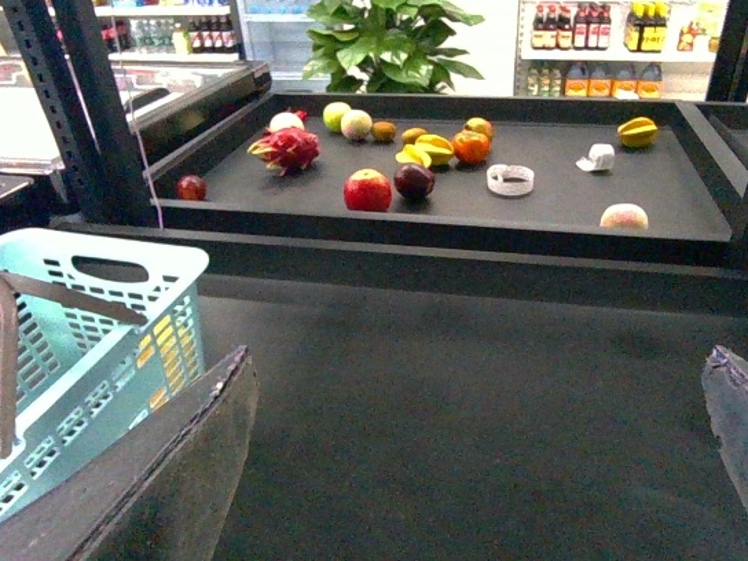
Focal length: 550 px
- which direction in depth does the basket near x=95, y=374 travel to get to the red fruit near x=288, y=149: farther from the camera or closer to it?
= farther
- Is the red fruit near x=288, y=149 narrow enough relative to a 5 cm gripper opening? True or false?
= false
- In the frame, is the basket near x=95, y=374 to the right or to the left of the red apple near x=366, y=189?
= left
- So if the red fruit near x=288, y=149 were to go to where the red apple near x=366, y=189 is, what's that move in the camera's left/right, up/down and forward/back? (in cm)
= right: 19.7, down: 10.7 and back: 18.1
